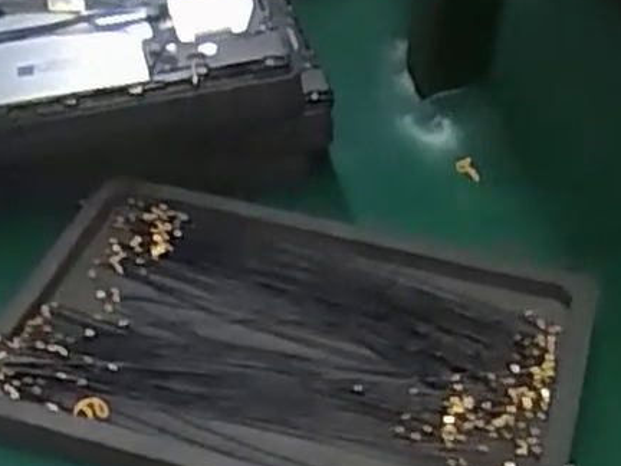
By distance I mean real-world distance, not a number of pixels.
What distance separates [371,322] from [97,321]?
12.3 centimetres

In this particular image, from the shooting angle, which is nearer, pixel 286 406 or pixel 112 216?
pixel 286 406

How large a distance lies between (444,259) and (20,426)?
204mm

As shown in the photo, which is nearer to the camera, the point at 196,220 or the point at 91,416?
the point at 91,416

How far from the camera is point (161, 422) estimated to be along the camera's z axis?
0.418 meters

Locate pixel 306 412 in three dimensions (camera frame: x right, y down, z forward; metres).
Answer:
(-0.002, 0.074, 0.422)

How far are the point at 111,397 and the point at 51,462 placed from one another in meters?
0.036

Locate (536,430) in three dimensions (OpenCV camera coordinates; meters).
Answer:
(0.092, 0.080, 0.411)

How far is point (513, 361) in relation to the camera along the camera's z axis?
43.7 centimetres

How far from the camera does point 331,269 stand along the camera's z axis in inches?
19.02

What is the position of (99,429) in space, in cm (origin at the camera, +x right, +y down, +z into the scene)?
(-8.4, 7.8, 40.4)

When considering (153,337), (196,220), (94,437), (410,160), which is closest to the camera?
(94,437)

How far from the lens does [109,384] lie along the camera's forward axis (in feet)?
1.409

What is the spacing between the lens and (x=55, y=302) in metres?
0.464

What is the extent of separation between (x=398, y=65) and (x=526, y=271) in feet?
0.711

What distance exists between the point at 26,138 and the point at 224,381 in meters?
0.151

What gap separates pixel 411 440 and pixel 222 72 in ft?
0.645

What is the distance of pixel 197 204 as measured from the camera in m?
0.511

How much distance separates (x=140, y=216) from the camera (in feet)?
1.668

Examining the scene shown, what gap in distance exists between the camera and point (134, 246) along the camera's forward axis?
0.497 meters

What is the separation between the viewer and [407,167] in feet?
1.891

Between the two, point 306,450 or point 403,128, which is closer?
point 306,450

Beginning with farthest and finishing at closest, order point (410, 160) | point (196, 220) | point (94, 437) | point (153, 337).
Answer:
point (410, 160) → point (196, 220) → point (153, 337) → point (94, 437)
